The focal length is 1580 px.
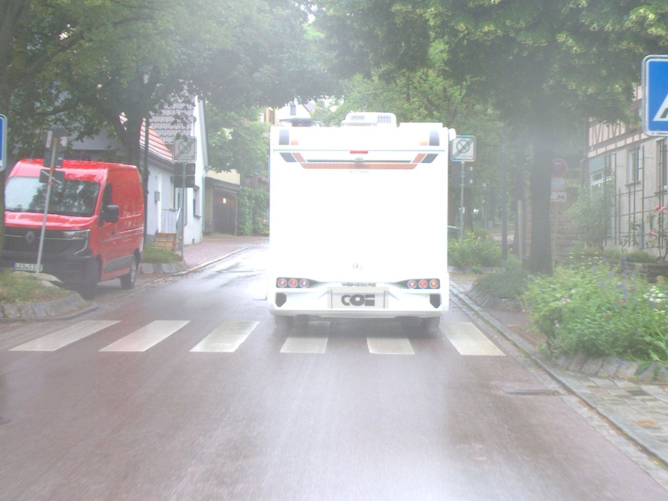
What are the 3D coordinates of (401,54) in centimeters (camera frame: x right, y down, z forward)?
(134, -386, 3126)

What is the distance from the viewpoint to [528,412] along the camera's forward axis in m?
12.5

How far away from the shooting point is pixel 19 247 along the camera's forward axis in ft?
83.7

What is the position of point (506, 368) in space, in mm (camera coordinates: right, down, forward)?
(1763, 1201, 16067)

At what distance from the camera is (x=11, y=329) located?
816 inches

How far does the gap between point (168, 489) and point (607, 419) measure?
15.2 feet

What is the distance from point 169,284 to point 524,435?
21.5 meters

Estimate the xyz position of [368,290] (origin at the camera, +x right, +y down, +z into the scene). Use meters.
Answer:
(0.41, 0.48, 18.88)

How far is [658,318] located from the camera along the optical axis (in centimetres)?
1499

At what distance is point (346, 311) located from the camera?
1890 cm

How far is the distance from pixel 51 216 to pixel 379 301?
10202mm

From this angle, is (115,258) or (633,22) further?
(115,258)

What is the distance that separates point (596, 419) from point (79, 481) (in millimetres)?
4744

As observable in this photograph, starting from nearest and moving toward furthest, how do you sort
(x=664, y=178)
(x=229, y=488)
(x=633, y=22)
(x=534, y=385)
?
(x=229, y=488), (x=534, y=385), (x=633, y=22), (x=664, y=178)

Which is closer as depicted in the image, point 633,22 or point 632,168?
point 633,22

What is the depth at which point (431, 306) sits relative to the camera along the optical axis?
18.9 metres

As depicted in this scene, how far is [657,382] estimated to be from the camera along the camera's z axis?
47.4 ft

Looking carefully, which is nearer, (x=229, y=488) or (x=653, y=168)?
(x=229, y=488)

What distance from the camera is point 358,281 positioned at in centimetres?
1891

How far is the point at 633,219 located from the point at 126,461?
1244 inches

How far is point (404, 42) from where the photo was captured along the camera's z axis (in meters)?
27.8

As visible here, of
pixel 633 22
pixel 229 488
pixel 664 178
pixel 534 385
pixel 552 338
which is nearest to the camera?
pixel 229 488

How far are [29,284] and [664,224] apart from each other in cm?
1851
